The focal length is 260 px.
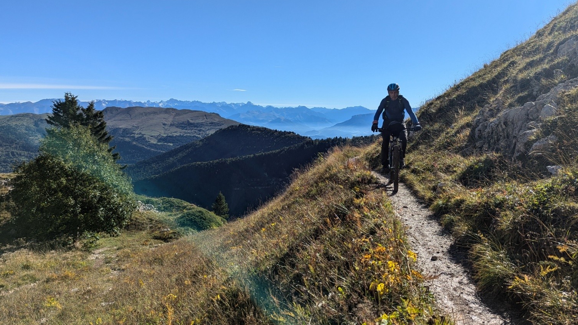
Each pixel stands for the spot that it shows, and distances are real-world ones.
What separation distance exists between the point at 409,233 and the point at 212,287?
151 inches

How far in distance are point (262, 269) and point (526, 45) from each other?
18.9 meters

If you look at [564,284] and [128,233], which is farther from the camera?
[128,233]

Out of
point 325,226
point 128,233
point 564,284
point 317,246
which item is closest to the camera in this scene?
point 564,284

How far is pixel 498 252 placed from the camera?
3.51 meters

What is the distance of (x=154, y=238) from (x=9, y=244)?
9.30 meters

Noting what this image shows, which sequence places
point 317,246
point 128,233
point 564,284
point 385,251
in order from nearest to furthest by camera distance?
point 564,284
point 385,251
point 317,246
point 128,233

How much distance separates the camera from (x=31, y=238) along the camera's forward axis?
64.1 feet

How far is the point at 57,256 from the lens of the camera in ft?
46.0

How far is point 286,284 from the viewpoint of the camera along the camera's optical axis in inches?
159

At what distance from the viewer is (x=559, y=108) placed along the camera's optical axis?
6365mm

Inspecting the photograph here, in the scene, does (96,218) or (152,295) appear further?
(96,218)

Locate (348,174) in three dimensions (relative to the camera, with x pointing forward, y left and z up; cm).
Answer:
(906, -204, -40)

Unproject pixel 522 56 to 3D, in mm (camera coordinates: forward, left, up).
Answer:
(13380, -11926, 5403)

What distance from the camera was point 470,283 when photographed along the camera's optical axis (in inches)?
132

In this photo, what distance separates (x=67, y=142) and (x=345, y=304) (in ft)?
81.6

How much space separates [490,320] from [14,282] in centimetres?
1457

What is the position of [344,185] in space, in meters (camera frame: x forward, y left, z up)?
(8.43, -1.77, -0.72)

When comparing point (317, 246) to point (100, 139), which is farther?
point (100, 139)

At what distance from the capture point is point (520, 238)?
349cm

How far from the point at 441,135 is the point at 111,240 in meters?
23.5

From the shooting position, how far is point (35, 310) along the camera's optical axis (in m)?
7.16

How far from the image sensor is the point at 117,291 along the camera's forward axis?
816 centimetres
